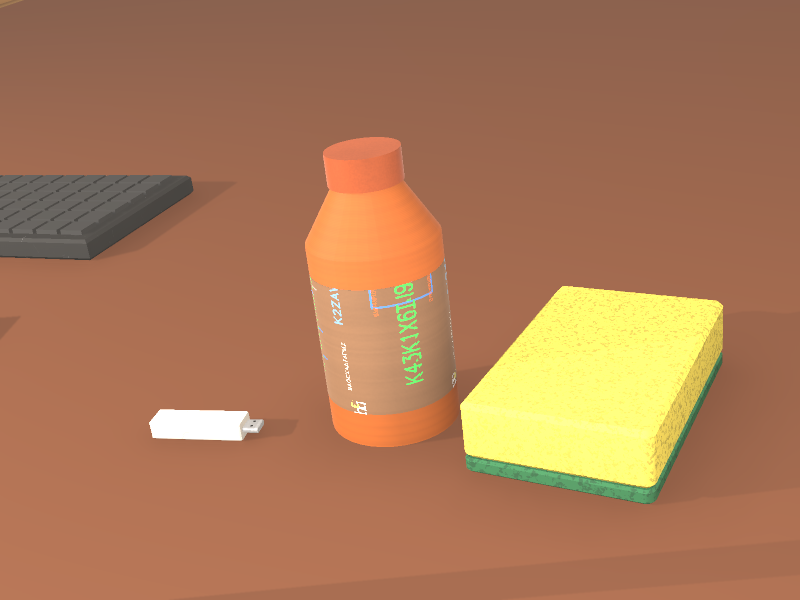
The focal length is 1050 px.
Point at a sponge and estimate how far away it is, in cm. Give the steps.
Pixel: (596, 393)
Opposite edges: (493, 366), (700, 406)
Apparent span = √((700 − 493)² + (406 − 366)²) = 211 px
Real span ≈ 8.4 cm
Distance = focal length × real span ÷ apparent span = 1050 × 8.4 ÷ 211 = 41.8 cm
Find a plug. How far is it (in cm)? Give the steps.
Pixel: (203, 425)
Opposite edges: (150, 423), (262, 426)
Apparent span = √((262 − 150)² + (426 − 423)²) = 112 px
Real span ≈ 4.9 cm
Distance = focal length × real span ÷ apparent span = 1050 × 4.9 ÷ 112 = 45.9 cm
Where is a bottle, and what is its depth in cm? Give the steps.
Pixel: (381, 300)
Opposite edges: (360, 138), (399, 445)
Apparent span = √((399 − 360)² + (445 − 138)²) = 309 px
Real span ≈ 12.3 cm
Distance = focal length × real span ÷ apparent span = 1050 × 12.3 ÷ 309 = 41.8 cm
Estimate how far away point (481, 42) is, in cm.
117.4
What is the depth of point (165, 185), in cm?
74.9
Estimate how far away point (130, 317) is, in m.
0.57
